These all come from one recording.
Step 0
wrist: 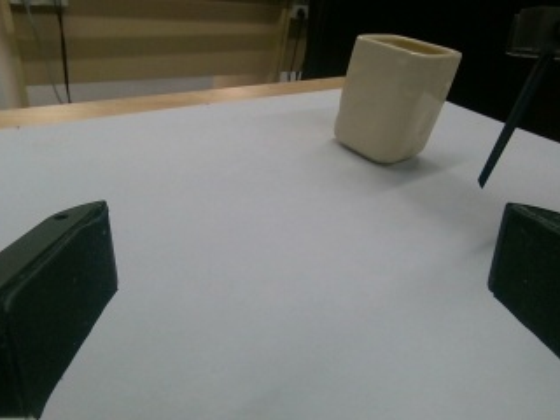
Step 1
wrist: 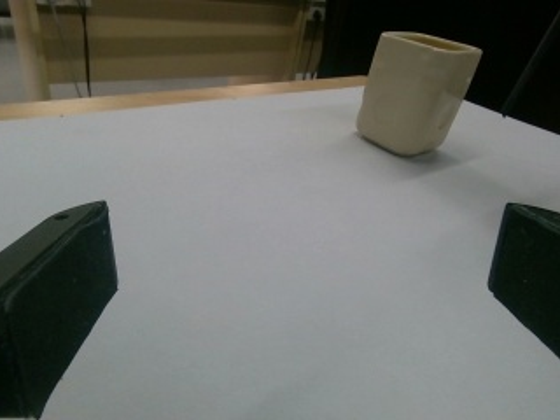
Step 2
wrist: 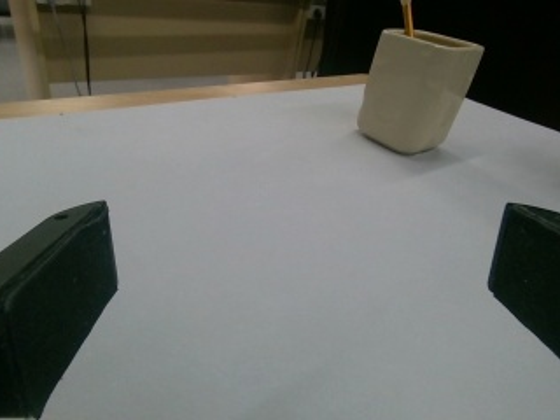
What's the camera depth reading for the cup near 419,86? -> The cup near 419,86 sits 36.1 centimeters from the camera.
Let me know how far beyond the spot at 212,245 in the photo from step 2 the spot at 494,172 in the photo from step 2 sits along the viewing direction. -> Depth-wise, the spot at 494,172 in the photo from step 2 exceeds the spot at 212,245 in the photo from step 2 by 17.0 centimeters.
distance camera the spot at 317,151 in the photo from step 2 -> The distance between the lens and the spot at 317,151 in the photo from step 2 is 38.0 centimeters.
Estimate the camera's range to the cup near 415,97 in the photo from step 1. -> The cup near 415,97 in the photo from step 1 has a depth from the camera of 36.7 centimeters.
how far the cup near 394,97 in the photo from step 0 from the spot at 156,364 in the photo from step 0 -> Measured point to point, the cup near 394,97 in the photo from step 0 and the spot at 156,364 in the photo from step 0 are 29.5 centimeters apart.
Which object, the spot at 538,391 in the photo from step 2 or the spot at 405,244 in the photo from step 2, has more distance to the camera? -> Of the spot at 538,391 in the photo from step 2 and the spot at 405,244 in the photo from step 2, the more remote from the camera is the spot at 405,244 in the photo from step 2.
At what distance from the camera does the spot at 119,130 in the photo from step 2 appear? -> In camera coordinates, the spot at 119,130 in the photo from step 2 has a depth of 34.6 centimeters.
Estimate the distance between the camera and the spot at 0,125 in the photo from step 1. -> The image puts the spot at 0,125 in the photo from step 1 at a depth of 31.8 centimeters.
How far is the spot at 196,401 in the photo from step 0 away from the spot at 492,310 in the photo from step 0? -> distance from the spot at 196,401 in the photo from step 0 to the spot at 492,310 in the photo from step 0 is roughly 18.7 centimeters
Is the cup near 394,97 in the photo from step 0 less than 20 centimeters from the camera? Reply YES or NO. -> NO
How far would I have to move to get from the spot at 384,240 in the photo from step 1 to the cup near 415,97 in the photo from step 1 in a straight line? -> A straight line from the spot at 384,240 in the photo from step 1 to the cup near 415,97 in the photo from step 1 would be 16.7 centimeters long.
